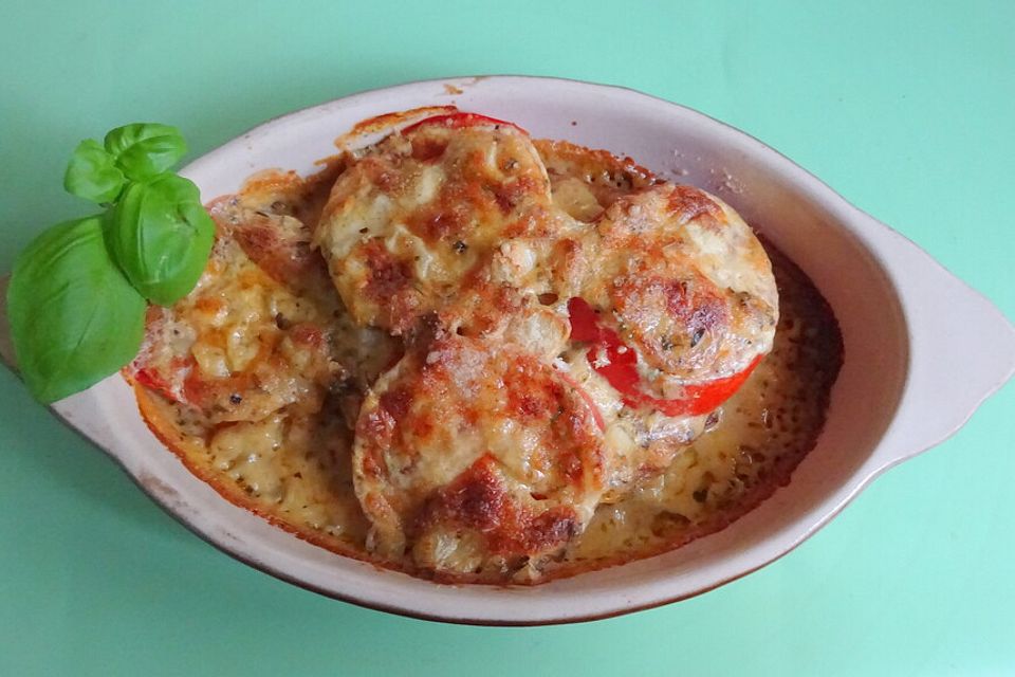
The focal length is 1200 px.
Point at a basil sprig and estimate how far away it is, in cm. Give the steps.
Pixel: (107, 260)
Endpoints: (35, 396), (177, 131)
Size in the image = √((177 − 35)² + (396 − 131)²) = 301 px
Physical size ≈ 8.0 cm
Depth = focal length × physical size / size in the image = 1200 × 8.0 / 301 = 31.9 cm
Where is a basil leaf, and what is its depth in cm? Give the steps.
Pixel: (71, 311)
Endpoints: (71, 394), (73, 222)
Size in the image = √((73 − 71)² + (394 − 222)²) = 172 px
Physical size ≈ 4.5 cm
Depth = focal length × physical size / size in the image = 1200 × 4.5 / 172 = 31.4 cm
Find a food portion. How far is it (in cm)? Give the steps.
Pixel: (486, 353)
Endpoints: (143, 348), (835, 369)
Size in the image = √((835 − 143)² + (369 − 348)²) = 692 px
Physical size ≈ 20.6 cm
Depth = focal length × physical size / size in the image = 1200 × 20.6 / 692 = 35.7 cm
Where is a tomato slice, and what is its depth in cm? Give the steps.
Pixel: (627, 367)
Endpoints: (572, 333), (720, 403)
Size in the image = √((720 − 572)² + (403 − 333)²) = 164 px
Physical size ≈ 4.8 cm
Depth = focal length × physical size / size in the image = 1200 × 4.8 / 164 = 35.1 cm
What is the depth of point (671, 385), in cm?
35.0
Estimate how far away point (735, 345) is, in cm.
35.2
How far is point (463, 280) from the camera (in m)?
0.352
